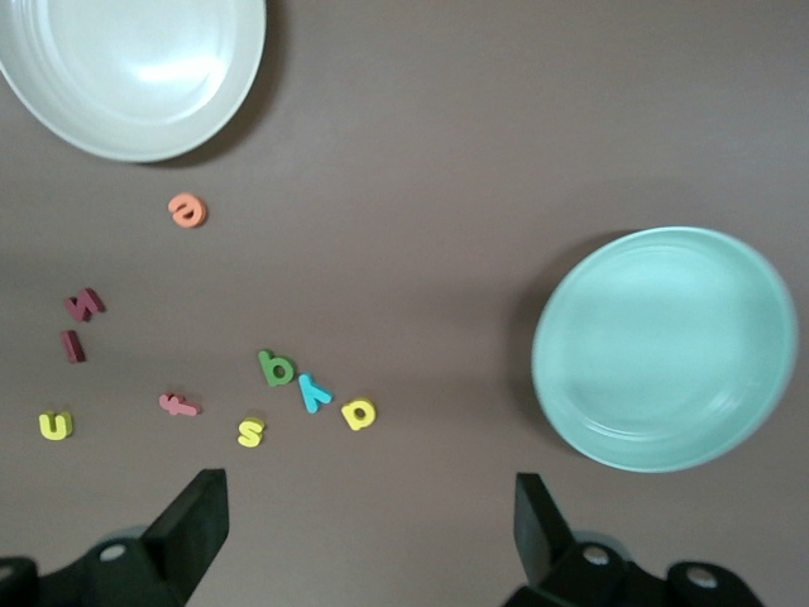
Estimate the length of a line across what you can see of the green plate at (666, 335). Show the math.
Actual size: about 19.9 cm
Edges: (664, 228), (664, 471)
Size in the image = 471 - 228 = 243 px
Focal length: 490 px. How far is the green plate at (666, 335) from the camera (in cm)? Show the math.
Distance from the camera = focal length * actual size / size in the image = 490 * 19.9 / 243 = 40.1 cm
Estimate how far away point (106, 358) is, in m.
0.423
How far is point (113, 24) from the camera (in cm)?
36.1
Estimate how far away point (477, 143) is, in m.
0.373
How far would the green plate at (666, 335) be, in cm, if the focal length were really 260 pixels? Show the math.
Distance from the camera = focal length * actual size / size in the image = 260 * 19.9 / 243 = 21.3 cm
